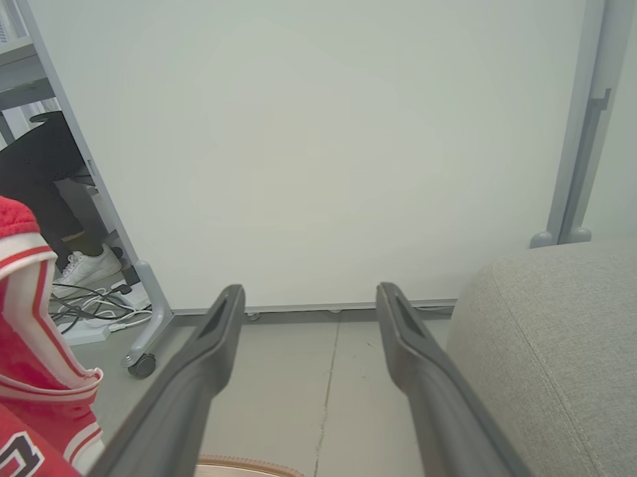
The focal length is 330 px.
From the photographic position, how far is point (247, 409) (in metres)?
0.679

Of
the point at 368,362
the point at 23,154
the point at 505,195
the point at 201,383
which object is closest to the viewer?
the point at 201,383

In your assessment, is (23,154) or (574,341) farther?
(23,154)

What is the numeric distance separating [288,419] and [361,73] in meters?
0.686

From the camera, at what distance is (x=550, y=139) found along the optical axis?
2.062 ft

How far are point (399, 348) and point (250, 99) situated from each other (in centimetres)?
65.8

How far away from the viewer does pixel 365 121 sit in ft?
2.124

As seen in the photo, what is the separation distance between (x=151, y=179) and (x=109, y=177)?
0.353 ft

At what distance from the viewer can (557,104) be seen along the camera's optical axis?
60.2 centimetres

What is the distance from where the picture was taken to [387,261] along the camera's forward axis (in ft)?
2.544

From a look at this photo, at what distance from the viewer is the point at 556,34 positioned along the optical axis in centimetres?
55.8

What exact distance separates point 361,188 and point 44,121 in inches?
55.87

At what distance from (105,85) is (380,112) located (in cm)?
55.5

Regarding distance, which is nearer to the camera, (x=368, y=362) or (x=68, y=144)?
(x=368, y=362)

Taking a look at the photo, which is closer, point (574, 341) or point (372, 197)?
point (574, 341)

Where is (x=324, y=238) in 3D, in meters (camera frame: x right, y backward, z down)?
(0.014, -0.766, 0.002)

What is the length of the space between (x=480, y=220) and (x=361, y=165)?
280 millimetres

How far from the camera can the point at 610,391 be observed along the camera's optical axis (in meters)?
0.241

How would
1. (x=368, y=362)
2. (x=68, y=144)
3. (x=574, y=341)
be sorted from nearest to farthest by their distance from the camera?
(x=574, y=341)
(x=368, y=362)
(x=68, y=144)

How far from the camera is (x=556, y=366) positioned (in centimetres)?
28.2

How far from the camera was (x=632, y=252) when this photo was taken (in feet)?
1.267

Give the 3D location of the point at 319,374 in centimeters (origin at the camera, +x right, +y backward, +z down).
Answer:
(0.2, -74.1, 32.1)

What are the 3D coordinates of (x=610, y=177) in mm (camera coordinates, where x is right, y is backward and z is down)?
(565, -645, -119)
